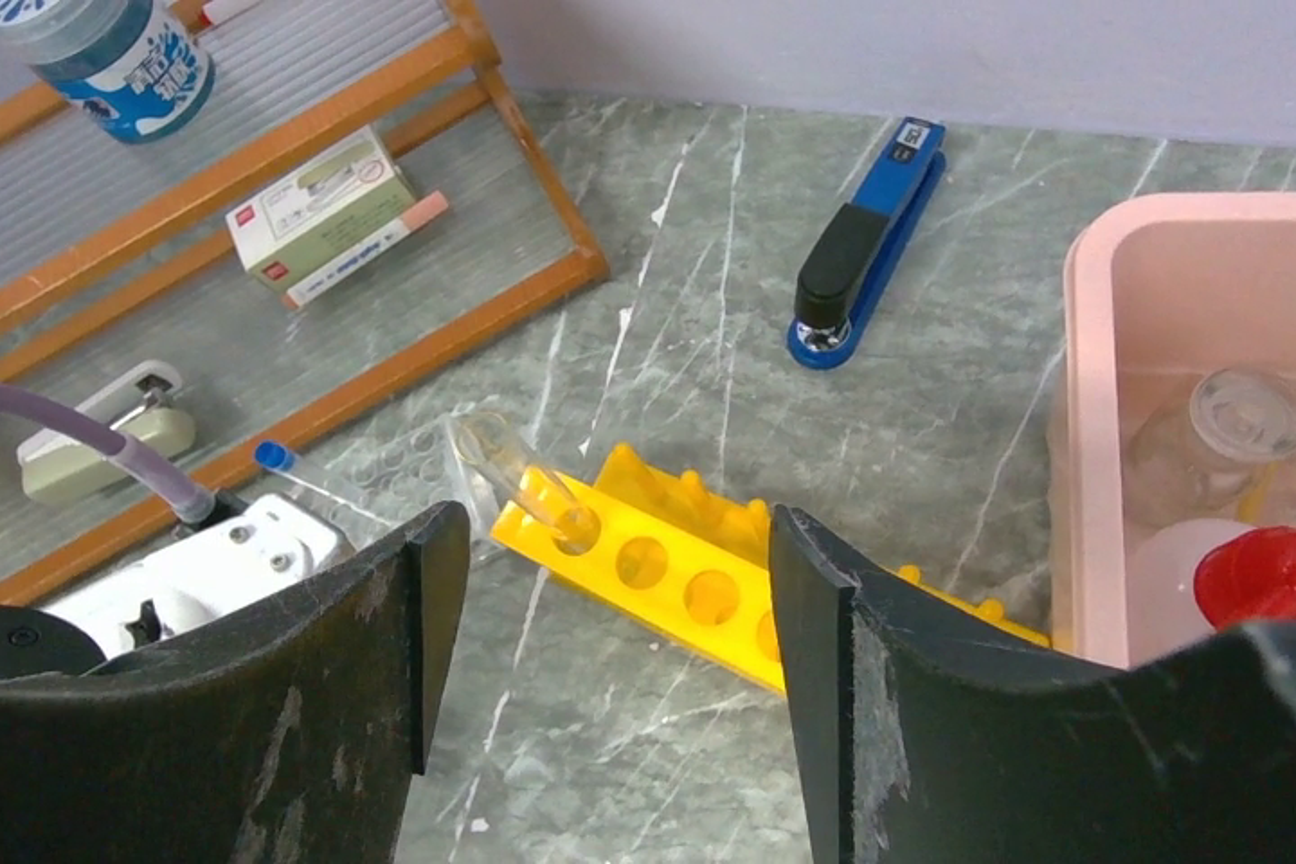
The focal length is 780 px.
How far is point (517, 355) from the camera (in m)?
0.475
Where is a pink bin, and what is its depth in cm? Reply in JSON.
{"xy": [1214, 279], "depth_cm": 28.8}
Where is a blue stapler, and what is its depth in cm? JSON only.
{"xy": [859, 251], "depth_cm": 38.7}
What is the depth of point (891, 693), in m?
0.074
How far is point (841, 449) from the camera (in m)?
0.411
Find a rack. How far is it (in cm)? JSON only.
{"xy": [137, 292], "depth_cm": 53.2}
